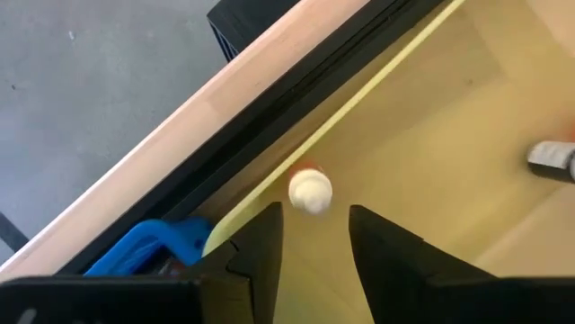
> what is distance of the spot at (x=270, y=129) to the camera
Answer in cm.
Approximately 13.9 cm.
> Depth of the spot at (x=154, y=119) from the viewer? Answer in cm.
That's 95.8 cm.
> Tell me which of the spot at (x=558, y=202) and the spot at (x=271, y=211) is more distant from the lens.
The more distant is the spot at (x=558, y=202).
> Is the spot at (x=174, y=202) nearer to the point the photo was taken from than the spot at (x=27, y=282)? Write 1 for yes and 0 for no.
0
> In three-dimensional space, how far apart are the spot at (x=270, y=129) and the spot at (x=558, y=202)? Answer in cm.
15.7 cm or so.
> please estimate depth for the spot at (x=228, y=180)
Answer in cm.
14.8 cm.
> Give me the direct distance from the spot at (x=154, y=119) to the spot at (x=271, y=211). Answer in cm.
roughly 98.2 cm
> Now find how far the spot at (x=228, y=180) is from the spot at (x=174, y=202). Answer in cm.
The distance is about 2.8 cm.
